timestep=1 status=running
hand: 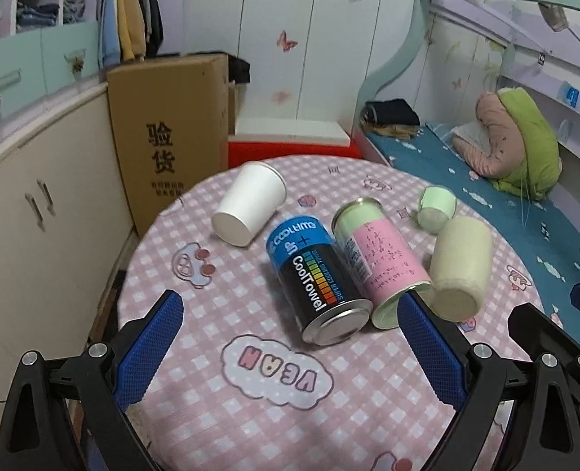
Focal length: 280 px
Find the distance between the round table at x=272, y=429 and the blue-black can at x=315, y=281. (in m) 0.127
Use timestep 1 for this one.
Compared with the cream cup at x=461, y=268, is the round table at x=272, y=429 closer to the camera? Yes.
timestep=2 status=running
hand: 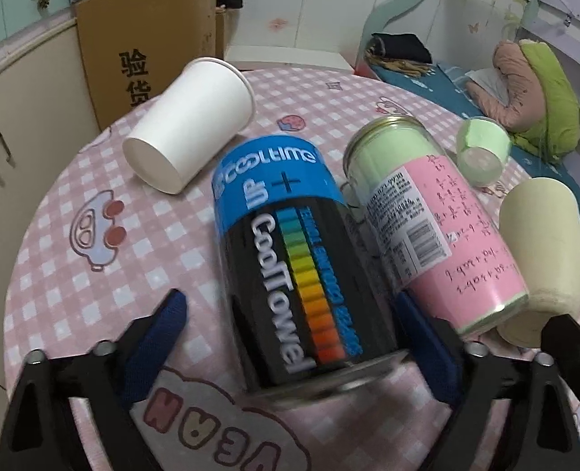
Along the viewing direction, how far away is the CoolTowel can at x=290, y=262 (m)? 0.090
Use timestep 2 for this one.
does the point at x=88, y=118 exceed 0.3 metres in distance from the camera Yes.
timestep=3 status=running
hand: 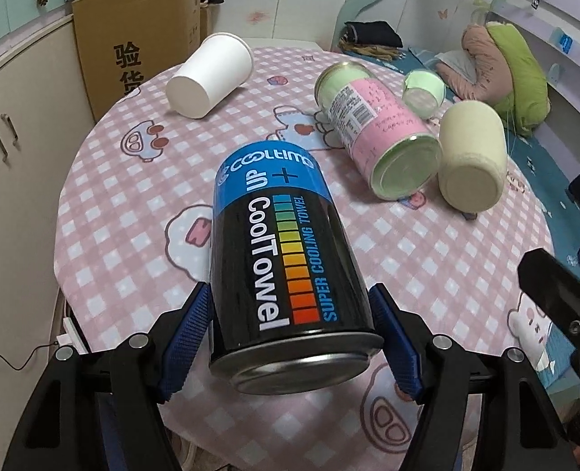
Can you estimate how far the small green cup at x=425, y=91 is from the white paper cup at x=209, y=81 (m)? 0.253
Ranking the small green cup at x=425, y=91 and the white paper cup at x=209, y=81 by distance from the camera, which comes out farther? small green cup
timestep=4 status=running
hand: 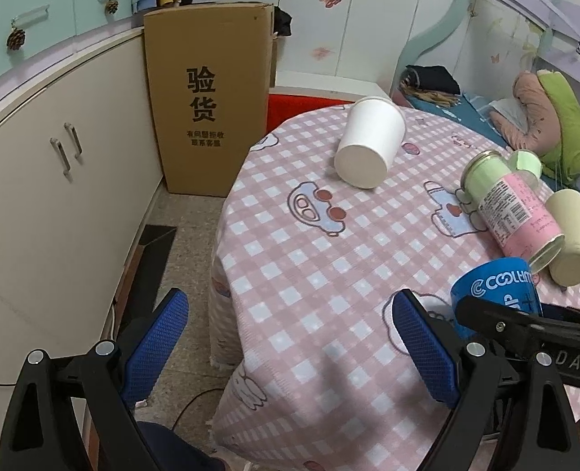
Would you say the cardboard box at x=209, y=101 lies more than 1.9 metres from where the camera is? No.
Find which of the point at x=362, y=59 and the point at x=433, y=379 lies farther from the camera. point at x=362, y=59
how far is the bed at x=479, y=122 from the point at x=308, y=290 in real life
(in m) 1.674
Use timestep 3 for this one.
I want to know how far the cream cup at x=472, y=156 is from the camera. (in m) 0.177
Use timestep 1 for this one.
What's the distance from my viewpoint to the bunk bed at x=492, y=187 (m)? 1.172
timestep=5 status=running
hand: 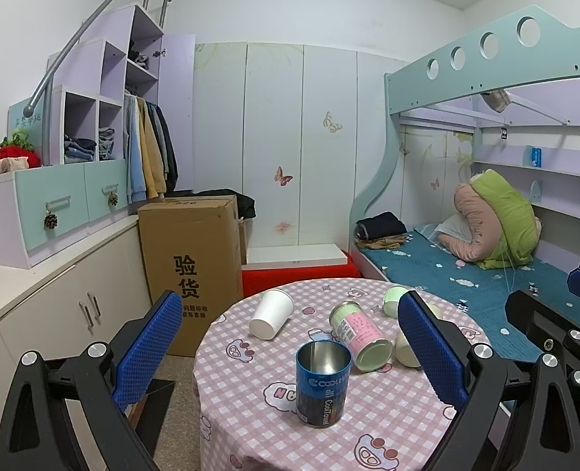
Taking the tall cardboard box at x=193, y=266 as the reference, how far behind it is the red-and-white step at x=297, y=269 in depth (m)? 0.406
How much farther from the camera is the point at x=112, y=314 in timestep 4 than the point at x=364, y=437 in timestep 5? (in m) 0.505
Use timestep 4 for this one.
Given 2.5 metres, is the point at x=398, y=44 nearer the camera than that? Yes.
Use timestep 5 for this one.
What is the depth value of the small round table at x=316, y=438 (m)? 0.284
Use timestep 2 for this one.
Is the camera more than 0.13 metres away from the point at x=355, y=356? No.
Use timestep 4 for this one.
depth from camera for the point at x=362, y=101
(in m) 0.274
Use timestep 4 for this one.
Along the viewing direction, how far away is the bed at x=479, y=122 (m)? 1.241
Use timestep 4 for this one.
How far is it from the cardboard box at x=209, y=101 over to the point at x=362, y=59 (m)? 1.047
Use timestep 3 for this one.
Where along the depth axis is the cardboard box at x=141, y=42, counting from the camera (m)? 0.674
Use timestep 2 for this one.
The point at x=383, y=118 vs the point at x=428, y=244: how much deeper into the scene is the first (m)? 0.045
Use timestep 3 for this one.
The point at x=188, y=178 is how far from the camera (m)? 0.204
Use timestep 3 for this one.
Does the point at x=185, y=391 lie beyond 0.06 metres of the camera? Yes.
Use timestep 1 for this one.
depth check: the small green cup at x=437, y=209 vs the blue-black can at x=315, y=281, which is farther small green cup
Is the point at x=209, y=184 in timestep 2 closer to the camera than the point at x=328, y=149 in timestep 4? Yes.
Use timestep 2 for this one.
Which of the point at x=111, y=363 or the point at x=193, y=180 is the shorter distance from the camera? point at x=111, y=363
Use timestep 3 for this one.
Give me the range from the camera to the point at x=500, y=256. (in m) 0.200
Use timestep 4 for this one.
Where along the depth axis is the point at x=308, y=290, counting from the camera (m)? 0.191
